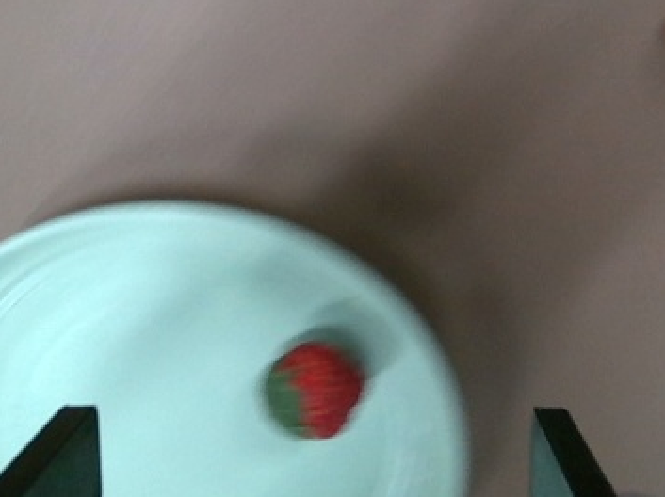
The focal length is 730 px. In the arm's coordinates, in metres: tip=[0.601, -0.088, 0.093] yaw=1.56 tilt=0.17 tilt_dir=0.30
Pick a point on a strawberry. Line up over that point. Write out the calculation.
Strawberry: at (313, 384)
Spot straight below the gripper: (319, 273)
Offset right in the picture ≈ -0.003 m
Offset up in the picture ≈ -0.028 m
Picture right, in the arm's axes = (cos(yaw), sin(yaw)) = (cos(1.56), sin(1.56)) = (0.011, 1.000)
Picture up, in the arm's axes = (-sin(yaw), cos(yaw)) = (-1.000, 0.011)
Move = offset right × picture right + offset up × picture up = -0.003 × (0.011, 1.000) + (-0.028) × (-1.000, 0.011) = (0.028, -0.003) m
Target = tip + move = (0.601, -0.088) + (0.028, -0.003) = (0.629, -0.091) m
Distance to move = √(0.028² + (-0.003)²) = 0.028 m
Lined up before moving (within 0.02 m)? 0.028 ≥ 0.02, so no
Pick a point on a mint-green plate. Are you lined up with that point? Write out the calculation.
Mint-green plate: at (151, 313)
Spot straight below the gripper: (319, 273)
Offset right in the picture ≈ -0.060 m
Offset up in the picture ≈ -0.018 m
Picture right, in the arm's axes = (cos(yaw), sin(yaw)) = (cos(1.56), sin(1.56)) = (0.011, 1.000)
Picture up, in the arm's axes = (-sin(yaw), cos(yaw)) = (-1.000, 0.011)
Move = offset right × picture right + offset up × picture up = -0.060 × (0.011, 1.000) + (-0.018) × (-1.000, 0.011) = (0.017, -0.060) m
Target = tip + move = (0.601, -0.088) + (0.017, -0.060) = (0.618, -0.148) m
Distance to move = √(0.017² + (-0.060)²) = 0.062 m
Lined up (within 0.02 m)? 0.062 ≥ 0.02, so no
